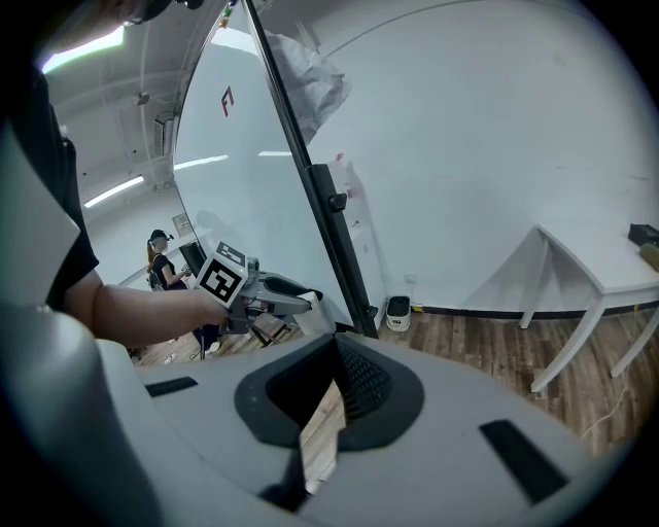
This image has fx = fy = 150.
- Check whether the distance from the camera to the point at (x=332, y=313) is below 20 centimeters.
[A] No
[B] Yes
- [A] No
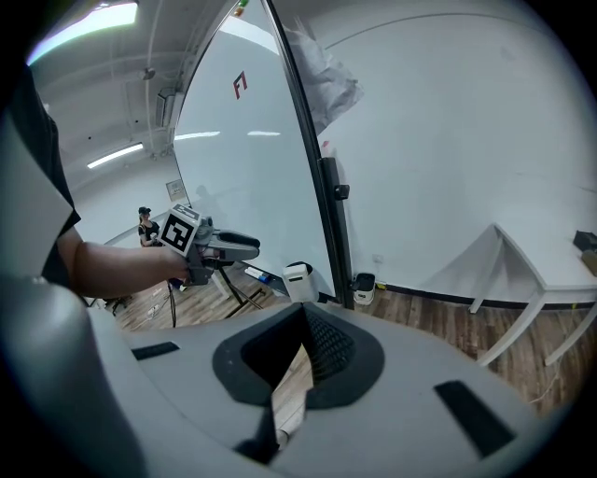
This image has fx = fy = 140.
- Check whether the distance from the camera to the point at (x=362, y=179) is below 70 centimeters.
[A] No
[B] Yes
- [A] No
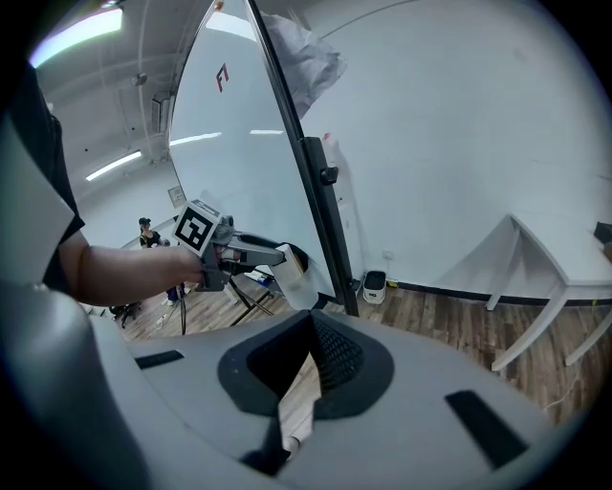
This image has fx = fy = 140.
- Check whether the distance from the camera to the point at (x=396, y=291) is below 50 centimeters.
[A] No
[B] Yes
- [A] No
